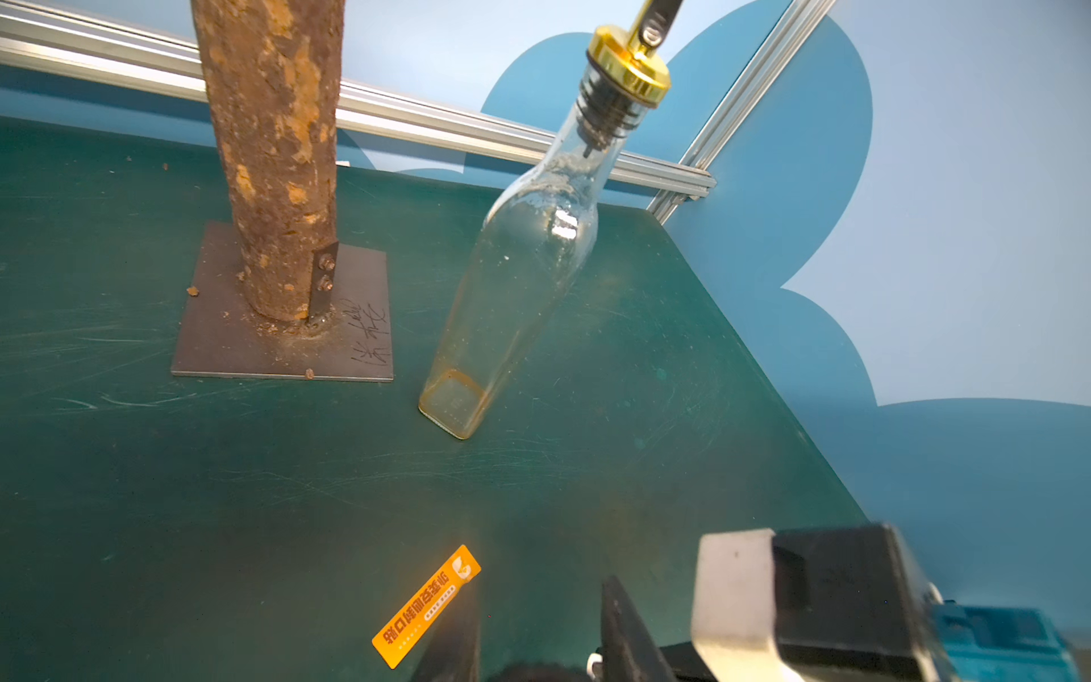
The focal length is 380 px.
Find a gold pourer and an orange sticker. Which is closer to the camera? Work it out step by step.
Gold pourer: at (631, 69), depth: about 13.8 cm
Orange sticker: at (427, 605), depth: about 25.1 cm
Compare the depths: 13.8 < 25.1
Closer: gold pourer
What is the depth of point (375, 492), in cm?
27.1
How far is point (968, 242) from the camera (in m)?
0.442
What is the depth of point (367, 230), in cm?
38.7
